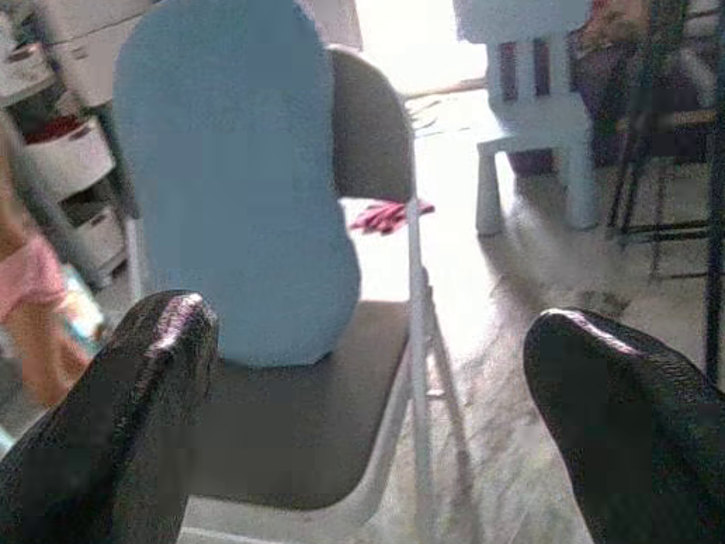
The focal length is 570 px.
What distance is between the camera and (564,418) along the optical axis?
93mm

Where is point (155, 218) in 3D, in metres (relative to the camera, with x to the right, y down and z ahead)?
(-0.238, -0.061, 0.655)

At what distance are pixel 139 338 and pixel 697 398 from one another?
7.1 cm

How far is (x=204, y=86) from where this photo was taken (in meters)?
0.61

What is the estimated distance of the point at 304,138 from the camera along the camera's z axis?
0.59 m

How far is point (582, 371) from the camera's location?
8.7 centimetres

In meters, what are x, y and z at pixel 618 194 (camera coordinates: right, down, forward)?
(0.579, -0.174, 1.326)

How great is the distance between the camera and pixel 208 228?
2.087 ft

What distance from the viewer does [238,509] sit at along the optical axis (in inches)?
20.44

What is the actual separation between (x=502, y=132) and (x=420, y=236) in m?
0.86

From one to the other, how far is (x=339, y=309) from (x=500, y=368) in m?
0.56

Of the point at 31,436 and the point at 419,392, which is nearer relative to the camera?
the point at 31,436

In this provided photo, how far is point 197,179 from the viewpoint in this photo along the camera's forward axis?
2.064 ft

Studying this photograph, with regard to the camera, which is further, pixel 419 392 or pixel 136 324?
pixel 419 392

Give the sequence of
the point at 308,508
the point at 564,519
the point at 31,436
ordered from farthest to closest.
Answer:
1. the point at 564,519
2. the point at 308,508
3. the point at 31,436

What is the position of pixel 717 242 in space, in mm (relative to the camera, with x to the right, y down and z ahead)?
(414, -34, 686)

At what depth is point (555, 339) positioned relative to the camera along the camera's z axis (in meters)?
0.10

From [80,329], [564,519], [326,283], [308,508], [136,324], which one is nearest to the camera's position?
[136,324]

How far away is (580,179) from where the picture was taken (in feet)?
4.52

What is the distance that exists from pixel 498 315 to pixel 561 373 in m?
1.16

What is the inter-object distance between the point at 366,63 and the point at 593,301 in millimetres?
808

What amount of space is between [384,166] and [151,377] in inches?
22.23
